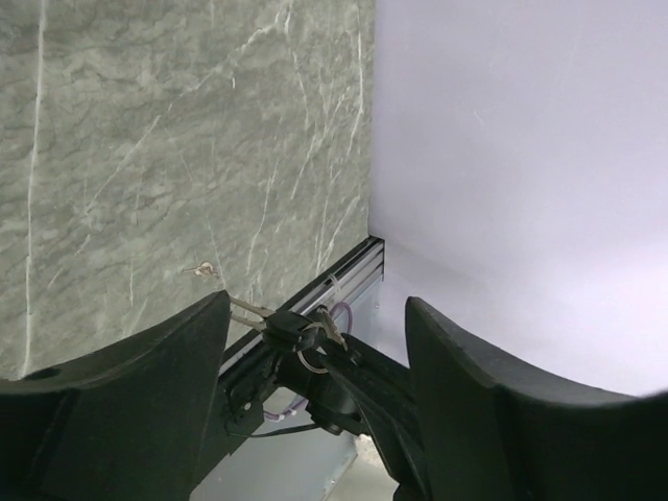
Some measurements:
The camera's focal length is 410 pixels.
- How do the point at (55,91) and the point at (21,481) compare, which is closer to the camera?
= point at (21,481)
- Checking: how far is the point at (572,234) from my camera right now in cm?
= 56
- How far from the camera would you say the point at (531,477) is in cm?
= 6
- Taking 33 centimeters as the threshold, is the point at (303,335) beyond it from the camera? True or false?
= False
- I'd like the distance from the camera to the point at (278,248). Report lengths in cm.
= 50
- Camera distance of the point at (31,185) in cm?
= 26
